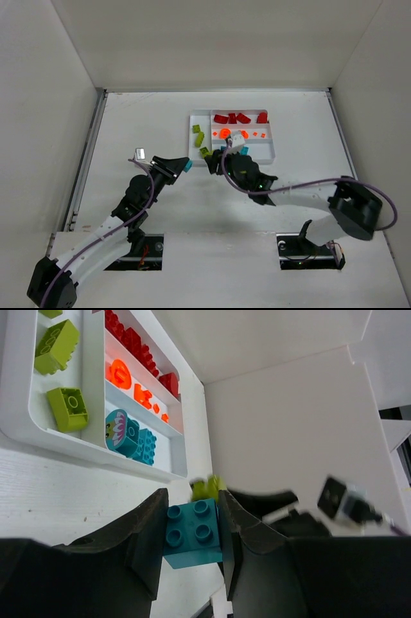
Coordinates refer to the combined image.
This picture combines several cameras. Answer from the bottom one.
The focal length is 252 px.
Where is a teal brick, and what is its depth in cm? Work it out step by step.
Location: (193, 534)
Opposite edges: (186, 503), (194, 565)
Size in pixels = √((194 - 186)² + (565 - 503)²) = 63 px
Actual size ≈ 3.5 cm
Depth = focal length · actual size / size in pixels = 252 · 3.5 / 63 = 14.0 cm
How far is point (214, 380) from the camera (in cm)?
95.7
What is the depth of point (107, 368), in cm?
37.8
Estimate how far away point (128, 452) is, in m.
0.35
